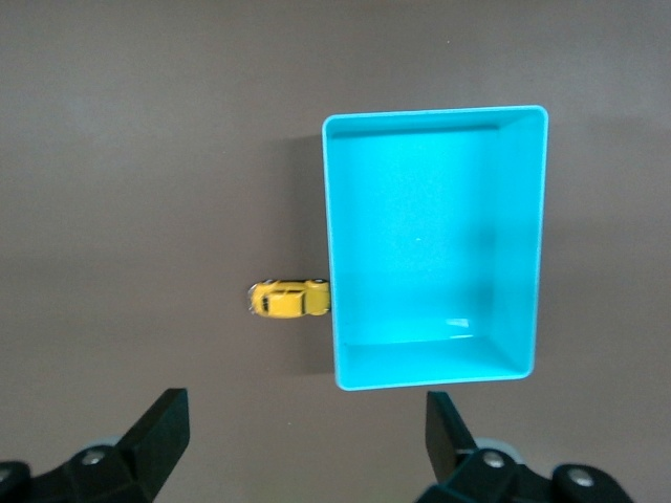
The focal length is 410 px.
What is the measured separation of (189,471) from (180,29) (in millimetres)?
618

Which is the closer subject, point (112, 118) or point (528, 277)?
point (528, 277)

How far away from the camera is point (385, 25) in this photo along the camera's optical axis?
488 mm

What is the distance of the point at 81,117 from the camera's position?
0.501 meters

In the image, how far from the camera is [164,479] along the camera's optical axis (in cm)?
12.6

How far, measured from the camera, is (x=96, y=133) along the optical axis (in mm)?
506

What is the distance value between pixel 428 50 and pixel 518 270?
291 millimetres

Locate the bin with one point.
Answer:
(333, 263)

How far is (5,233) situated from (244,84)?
372mm

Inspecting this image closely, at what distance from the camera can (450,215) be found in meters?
0.540

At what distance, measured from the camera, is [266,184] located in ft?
1.725

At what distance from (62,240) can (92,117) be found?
16.7 centimetres

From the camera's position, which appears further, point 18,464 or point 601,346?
point 601,346

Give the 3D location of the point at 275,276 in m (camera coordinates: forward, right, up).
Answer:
(0.553, -0.085, -0.031)

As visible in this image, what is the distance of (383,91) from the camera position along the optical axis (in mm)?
505

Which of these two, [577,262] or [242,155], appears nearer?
[242,155]

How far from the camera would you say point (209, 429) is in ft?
1.970

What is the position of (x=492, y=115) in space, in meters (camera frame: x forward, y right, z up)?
(0.452, 0.172, 0.154)
